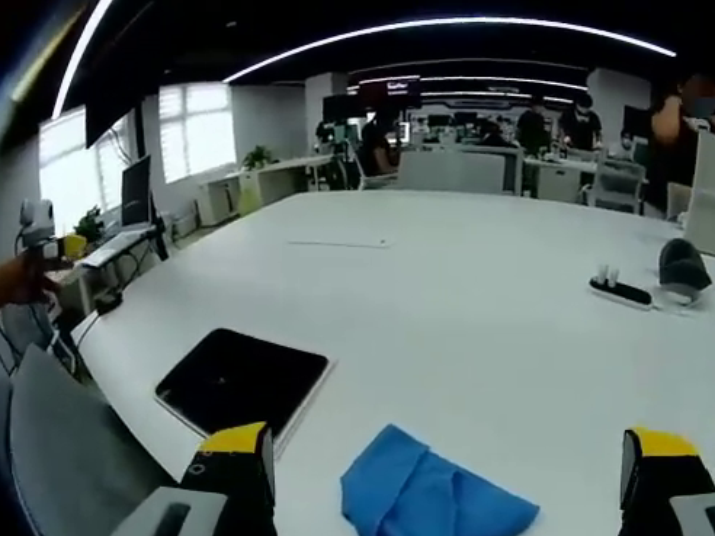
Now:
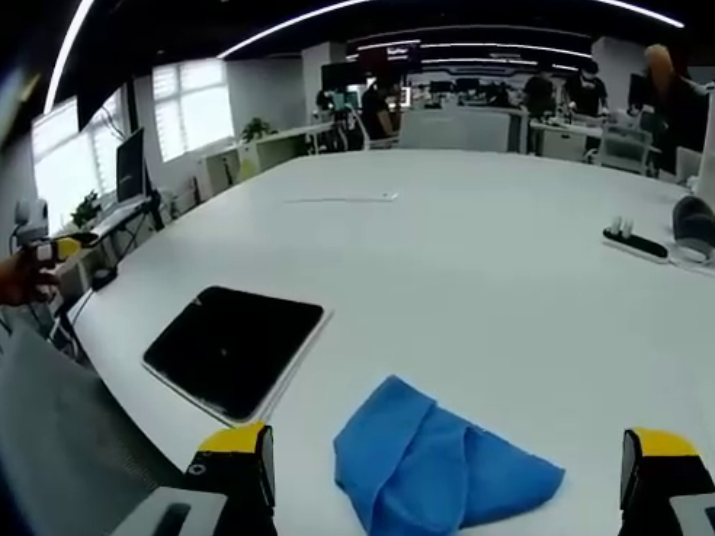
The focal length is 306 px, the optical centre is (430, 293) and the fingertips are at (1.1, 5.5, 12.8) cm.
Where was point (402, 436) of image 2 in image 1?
[399, 475]
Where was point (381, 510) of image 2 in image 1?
out of view
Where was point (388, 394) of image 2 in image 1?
[388, 440]
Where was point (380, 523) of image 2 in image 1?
out of view
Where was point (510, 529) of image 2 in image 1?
out of view
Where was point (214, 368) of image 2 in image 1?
[224, 407]
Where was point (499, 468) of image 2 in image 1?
[482, 504]
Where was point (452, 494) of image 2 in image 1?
[442, 524]
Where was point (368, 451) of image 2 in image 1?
[370, 487]
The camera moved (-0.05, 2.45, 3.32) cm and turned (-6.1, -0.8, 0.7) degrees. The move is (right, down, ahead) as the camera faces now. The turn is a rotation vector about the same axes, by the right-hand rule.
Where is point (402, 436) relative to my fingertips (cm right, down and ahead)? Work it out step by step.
Match in image 1: (399, 475)
Lens distortion: too large to triangulate
Depth by eye ≈ 18.6 cm
Right of the camera ≈ -1.9 cm
Down from the camera ≈ 9.5 cm
From the fingertips = (right, down, depth) - fingertips = (-1.9, 9.5, 18.6) - (1.1, 5.5, 12.8) = (-3.0, 4.0, 5.8) cm
Would the fingertips close on that exact spot? no
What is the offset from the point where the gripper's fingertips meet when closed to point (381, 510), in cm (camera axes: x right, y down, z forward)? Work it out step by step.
Match in image 1: out of view, so can't triangulate
Depth by eye ≈ 14.4 cm
Right of the camera ≈ -2.9 cm
Down from the camera ≈ 12.7 cm
From the fingertips = (right, down, depth) - fingertips = (-2.9, 12.7, 14.4) - (1.1, 5.5, 12.8) = (-4.0, 7.2, 1.6) cm
Would the fingertips close on that exact spot? no
